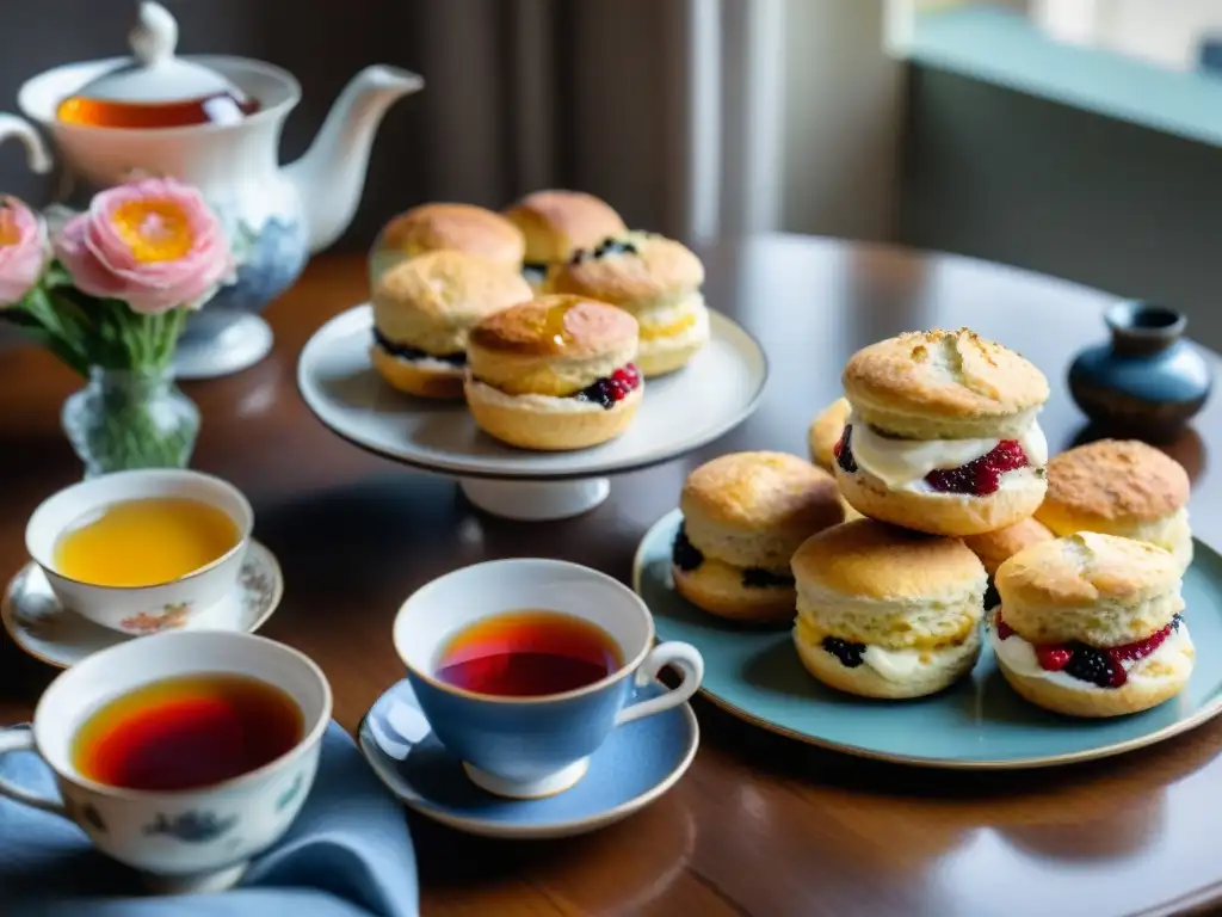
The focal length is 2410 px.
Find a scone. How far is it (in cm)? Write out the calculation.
Position in the image: (943, 434)
Edge pixels: (845, 392), (1045, 481)
Size in the image = √((1045 − 845)² + (481 − 392)²) = 219 px
True size ≈ 9.1 cm
Depth = focal length × true size ÷ size in the image = 2410 × 9.1 ÷ 219 = 100.1 cm
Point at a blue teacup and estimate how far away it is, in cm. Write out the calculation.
Position in the image: (544, 720)
Edge pixels: (400, 657), (698, 683)
Size in the image = √((698 − 400)² + (683 − 657)²) = 299 px
True size ≈ 11.6 cm
Depth = focal length × true size ÷ size in the image = 2410 × 11.6 ÷ 299 = 93.5 cm
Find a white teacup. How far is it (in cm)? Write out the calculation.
Position in the image: (141, 598)
Edge pixels: (26, 549), (248, 545)
Size in the image = √((248 − 26)² + (549 − 545)²) = 222 px
True size ≈ 9.6 cm
Depth = focal length × true size ÷ size in the image = 2410 × 9.6 ÷ 222 = 104.2 cm
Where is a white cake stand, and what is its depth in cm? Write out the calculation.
Position in the image: (517, 468)
Edge pixels: (312, 410), (736, 424)
Size in the image = √((736 − 312)² + (424 − 410)²) = 424 px
True size ≈ 20.5 cm
Depth = focal length × true size ÷ size in the image = 2410 × 20.5 ÷ 424 = 116.5 cm
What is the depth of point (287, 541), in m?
1.145
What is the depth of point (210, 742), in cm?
90.2
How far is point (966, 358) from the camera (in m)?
1.010
